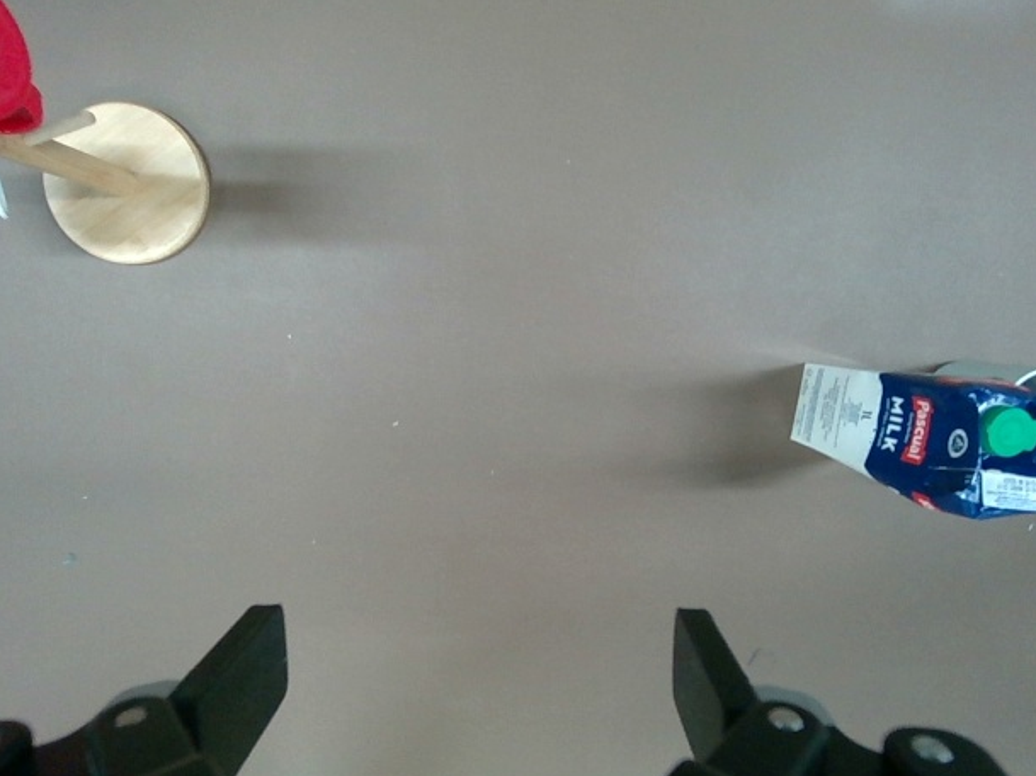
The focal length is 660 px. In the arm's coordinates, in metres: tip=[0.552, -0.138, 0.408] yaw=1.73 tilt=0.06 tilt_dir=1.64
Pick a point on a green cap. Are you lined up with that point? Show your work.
Green cap: pixel (1009, 429)
Going straight down, the gripper lands at: (480, 426)
Offset right in the image ≈ 0.318 m
Offset up in the image ≈ 0.015 m
Image right, in the arm's axes = (cos(yaw), sin(yaw)) = (cos(1.73), sin(1.73)) = (-0.159, 0.987)
Image up, in the arm's axes = (-sin(yaw), cos(yaw)) = (-0.987, -0.159)
Move = offset right × image right + offset up × image up = 0.318 × (-0.159, 0.987) + 0.015 × (-0.987, -0.159) = (-0.065, 0.311) m
New position = tip + move = (0.552, -0.138) + (-0.065, 0.311) = (0.487, 0.173) m
Length of the move = √((-0.065)² + 0.311²) = 0.318 m
Lined up (within 0.02 m)? 0.318 ≥ 0.02, so no
